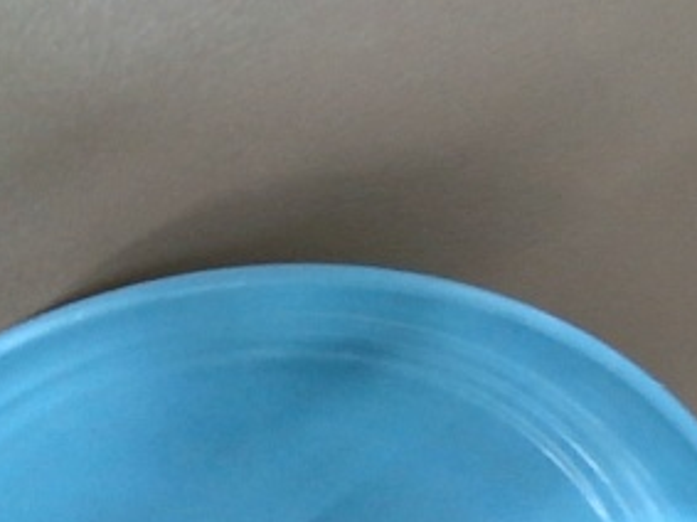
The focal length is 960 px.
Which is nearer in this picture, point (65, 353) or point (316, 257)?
point (65, 353)

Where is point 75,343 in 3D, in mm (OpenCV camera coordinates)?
(-42, 13, 146)

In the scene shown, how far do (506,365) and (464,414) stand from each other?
1.3cm

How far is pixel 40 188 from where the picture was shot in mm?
157

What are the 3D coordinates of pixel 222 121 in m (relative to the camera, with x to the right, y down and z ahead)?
(-0.021, -0.023, 0.161)

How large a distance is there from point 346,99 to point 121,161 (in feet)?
0.13

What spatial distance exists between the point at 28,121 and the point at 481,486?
0.10m

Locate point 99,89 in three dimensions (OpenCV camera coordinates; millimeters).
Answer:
(-40, -27, 156)

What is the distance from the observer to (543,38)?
0.17m

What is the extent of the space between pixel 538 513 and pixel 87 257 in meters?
0.09

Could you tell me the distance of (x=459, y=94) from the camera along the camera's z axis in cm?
16.9

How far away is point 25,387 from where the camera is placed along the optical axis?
148 millimetres

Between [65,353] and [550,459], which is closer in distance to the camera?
[65,353]

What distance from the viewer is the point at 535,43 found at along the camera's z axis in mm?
170

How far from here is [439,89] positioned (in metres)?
0.17

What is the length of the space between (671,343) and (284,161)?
84 mm

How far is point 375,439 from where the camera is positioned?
16.8 centimetres

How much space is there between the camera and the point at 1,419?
0.489ft

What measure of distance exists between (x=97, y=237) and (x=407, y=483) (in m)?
0.07

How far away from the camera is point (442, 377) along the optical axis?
0.542 feet

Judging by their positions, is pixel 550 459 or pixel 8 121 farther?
pixel 550 459
